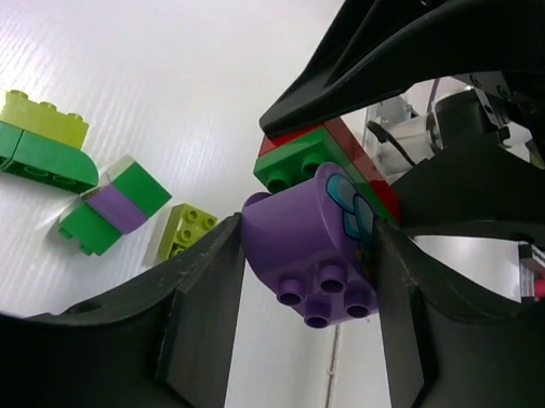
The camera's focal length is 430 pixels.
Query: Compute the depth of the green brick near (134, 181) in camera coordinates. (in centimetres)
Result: 25.5 centimetres
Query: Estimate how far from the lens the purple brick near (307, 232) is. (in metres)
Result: 0.128 metres
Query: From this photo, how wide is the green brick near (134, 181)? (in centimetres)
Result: 1.9 centimetres
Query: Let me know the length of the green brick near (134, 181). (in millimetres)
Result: 31 millimetres
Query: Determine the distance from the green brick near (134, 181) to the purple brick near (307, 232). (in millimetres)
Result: 169 millimetres
